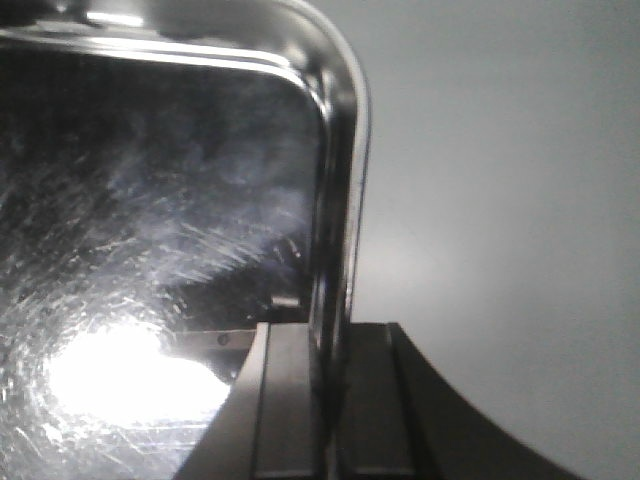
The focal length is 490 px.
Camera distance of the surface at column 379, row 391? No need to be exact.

9 cm

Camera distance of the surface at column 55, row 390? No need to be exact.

15 cm

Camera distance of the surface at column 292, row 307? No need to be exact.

15 cm

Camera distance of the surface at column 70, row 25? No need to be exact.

16 cm

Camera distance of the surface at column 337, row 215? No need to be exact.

15 cm

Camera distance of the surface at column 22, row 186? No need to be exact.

16 cm

